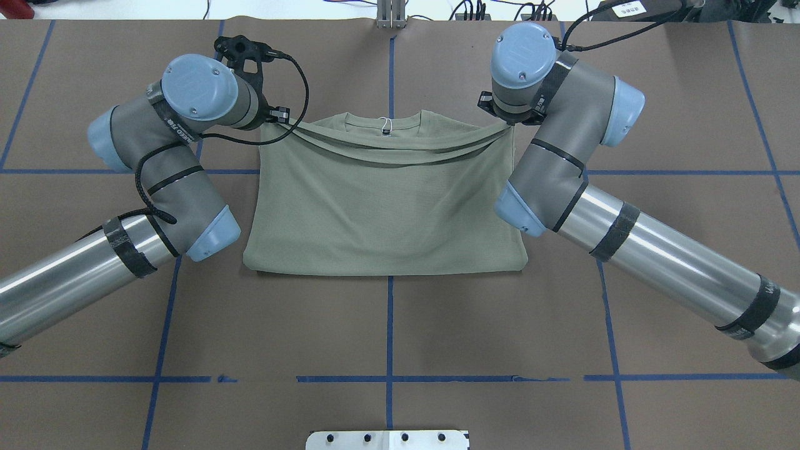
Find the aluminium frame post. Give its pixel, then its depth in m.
(390, 14), 0.990 m
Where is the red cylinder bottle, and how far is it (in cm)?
(12, 9), 111.8 cm
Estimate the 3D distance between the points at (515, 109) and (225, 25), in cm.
75.3
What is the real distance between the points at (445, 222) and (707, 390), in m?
0.540
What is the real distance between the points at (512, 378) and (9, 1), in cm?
148.4
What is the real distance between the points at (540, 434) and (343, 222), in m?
0.506
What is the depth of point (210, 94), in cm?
50.9
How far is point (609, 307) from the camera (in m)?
0.801
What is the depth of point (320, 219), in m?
0.833
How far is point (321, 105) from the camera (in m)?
0.954
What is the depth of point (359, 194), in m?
0.866
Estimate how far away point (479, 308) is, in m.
0.800
